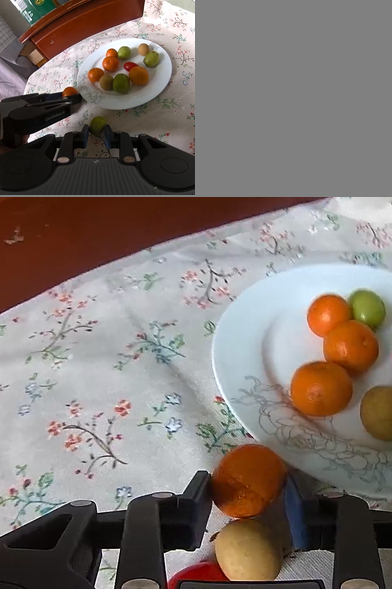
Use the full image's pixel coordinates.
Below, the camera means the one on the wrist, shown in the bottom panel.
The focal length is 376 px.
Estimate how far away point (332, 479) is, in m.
0.17
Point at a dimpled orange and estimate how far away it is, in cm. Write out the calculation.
Location: (249, 480)
Endpoints: (219, 509), (275, 453)
Size in the image = sqrt((275 - 219)**2 + (509 - 453)**2) = 79 px
Actual size ~ 3.2 cm
Distance from the camera = focal length * actual size / size in the image = 376 * 3.2 / 79 = 15.2 cm
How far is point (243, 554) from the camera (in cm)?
13.9
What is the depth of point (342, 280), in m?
0.29
